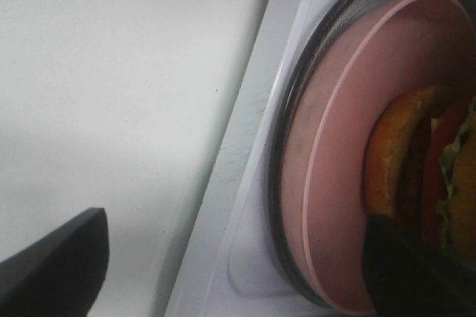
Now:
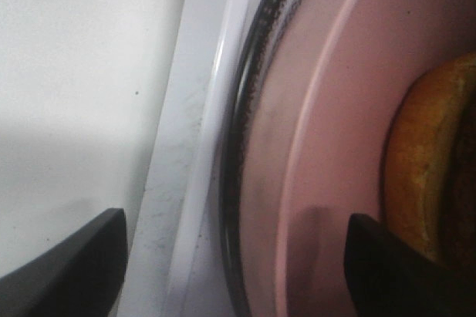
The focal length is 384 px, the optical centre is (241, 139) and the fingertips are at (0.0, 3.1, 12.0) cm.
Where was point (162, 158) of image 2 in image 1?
[234, 129]
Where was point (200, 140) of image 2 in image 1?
[262, 120]
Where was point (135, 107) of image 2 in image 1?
[215, 98]
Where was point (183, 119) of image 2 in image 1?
[251, 108]
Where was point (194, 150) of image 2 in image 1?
[258, 125]
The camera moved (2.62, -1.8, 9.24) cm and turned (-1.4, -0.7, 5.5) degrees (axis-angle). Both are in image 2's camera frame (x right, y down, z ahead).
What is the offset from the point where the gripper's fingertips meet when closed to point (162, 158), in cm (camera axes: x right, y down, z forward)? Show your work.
In image 1: (234, 129)
Lens distortion: small
With the camera's turn undone = (234, 129) rotated by (1.4, 0.7, -5.5) degrees = (237, 120)
Disparity in x = 237 - 162 = 75 px
Pixels from centre = 237 - 241 = -4 px
Depth = (focal length × move right - pixels from centre × move ahead) / disparity = (384 × 2.62 - (-4) × 9.24) / 75 = (1006.08 - (-36.96)) / 75 = 1043.04 / 75 = 13.9 cm
Right of the camera = (x - centre x) × depth / focal length = (162 - 241) × 13.9 / 384 = -2.9 cm
Down from the camera = (y - centre y) × depth / focal length = (158 - 139) × 13.9 / 384 = 0.7 cm
From the fingertips = (right, down, depth) - fingertips = (-2.9, 0.7, 13.9) - (0.0, 3.1, 12.0) = (-2.9, -2.4, 1.9) cm
Would closing now pinch that exact spot? no
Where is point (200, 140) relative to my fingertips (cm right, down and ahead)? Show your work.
In image 1: (262, 120)
Lens distortion: small
With the camera's turn undone = (262, 120) rotated by (1.4, 0.7, -5.5) degrees = (264, 108)
Disparity in x = 264 - 200 = 64 px
Pixels from centre = 264 - 241 = 23 px
Depth = (focal length × move right - pixels from centre × move ahead) / disparity = (384 × 2.62 - 23 × 9.24) / 64 = (1006.08 - 212.52) / 64 = 793.56 / 64 = 12.4 cm
Right of the camera = (x - centre x) × depth / focal length = (200 - 241) × 12.4 / 384 = -1.3 cm
Down from the camera = (y - centre y) × depth / focal length = (140 - 139) × 12.4 / 384 = 0.0 cm
From the fingertips = (right, down, depth) - fingertips = (-1.3, 0.0, 12.4) - (0.0, 3.1, 12.0) = (-1.3, -3.1, 0.4) cm
Would closing now pinch that exact spot? no
